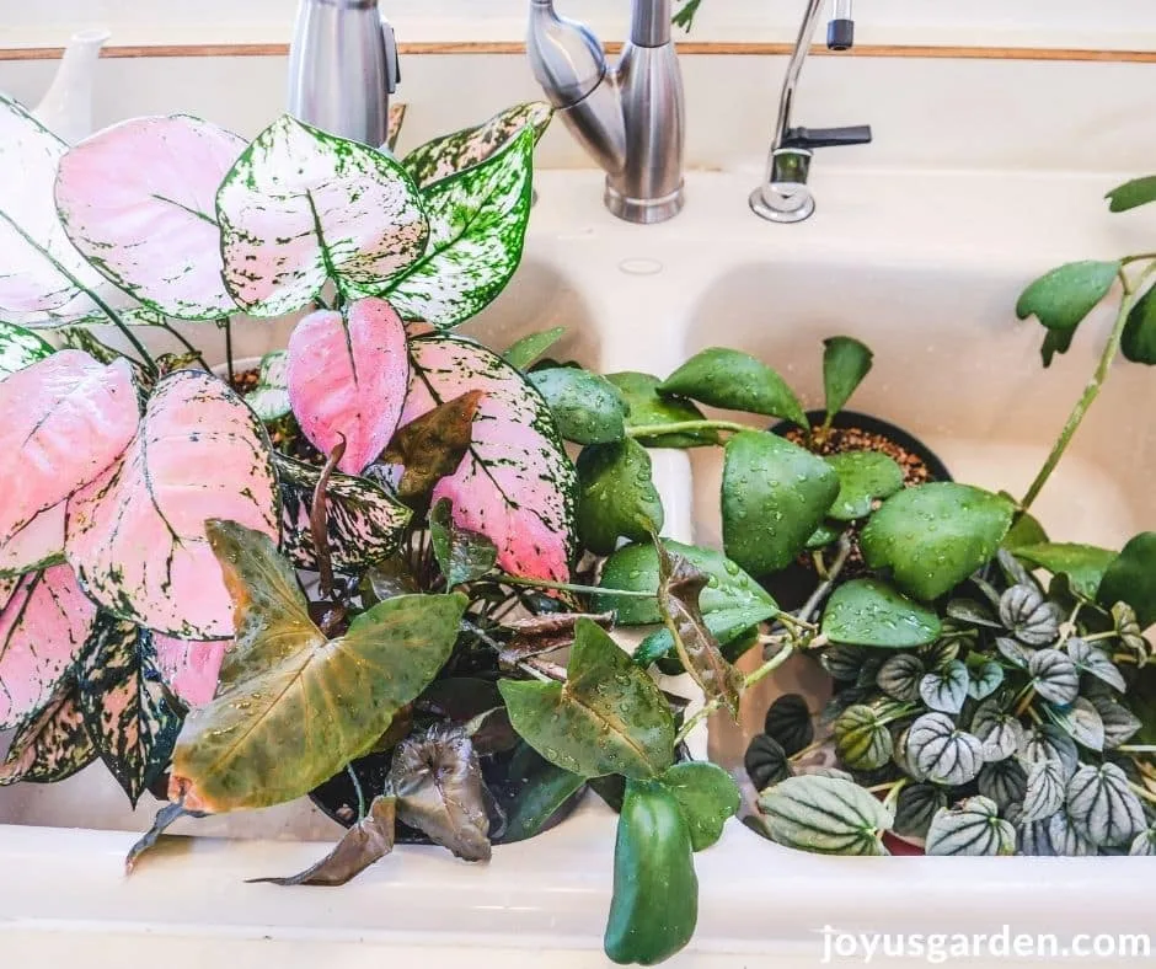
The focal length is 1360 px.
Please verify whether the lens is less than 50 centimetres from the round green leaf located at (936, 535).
No

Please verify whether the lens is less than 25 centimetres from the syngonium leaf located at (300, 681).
No

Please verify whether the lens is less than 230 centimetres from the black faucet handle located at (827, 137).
Yes

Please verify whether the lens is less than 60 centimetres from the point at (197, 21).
No

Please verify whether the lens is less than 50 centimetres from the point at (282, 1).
No

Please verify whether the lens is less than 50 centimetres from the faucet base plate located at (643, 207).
No

